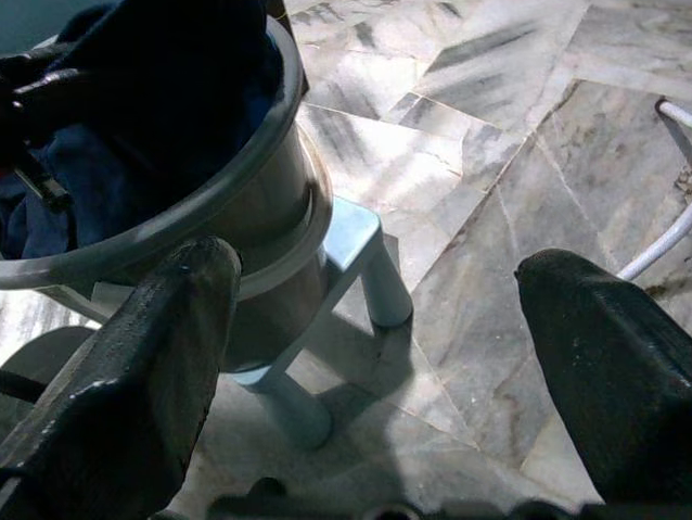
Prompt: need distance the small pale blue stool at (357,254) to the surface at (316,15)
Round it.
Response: approximately 114 cm

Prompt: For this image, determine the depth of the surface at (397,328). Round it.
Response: approximately 81 cm

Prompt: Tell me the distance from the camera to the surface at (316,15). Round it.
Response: approximately 141 cm

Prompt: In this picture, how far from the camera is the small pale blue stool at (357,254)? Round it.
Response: approximately 60 cm

